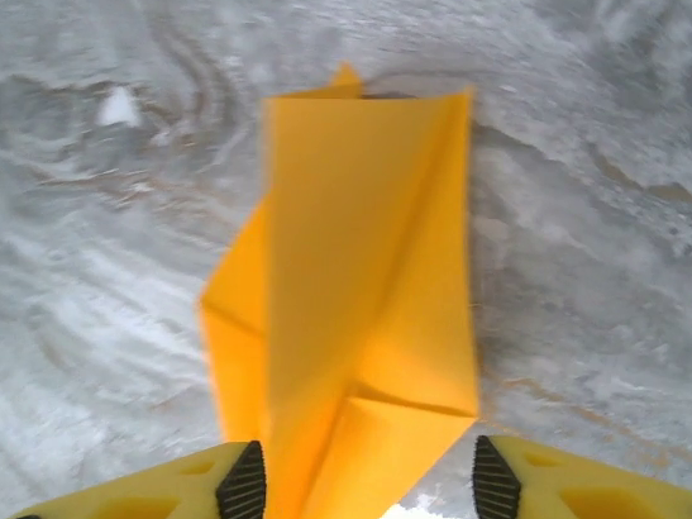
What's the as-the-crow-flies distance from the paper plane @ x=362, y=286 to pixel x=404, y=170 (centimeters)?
About 3.7 cm.
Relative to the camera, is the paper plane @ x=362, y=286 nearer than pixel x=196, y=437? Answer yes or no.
Yes.
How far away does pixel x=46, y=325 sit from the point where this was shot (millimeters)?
About 226 mm.
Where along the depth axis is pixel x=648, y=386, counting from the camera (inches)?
About 5.7 in.
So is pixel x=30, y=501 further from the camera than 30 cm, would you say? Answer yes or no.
No.
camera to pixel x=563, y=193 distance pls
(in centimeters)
About 15.6 cm.
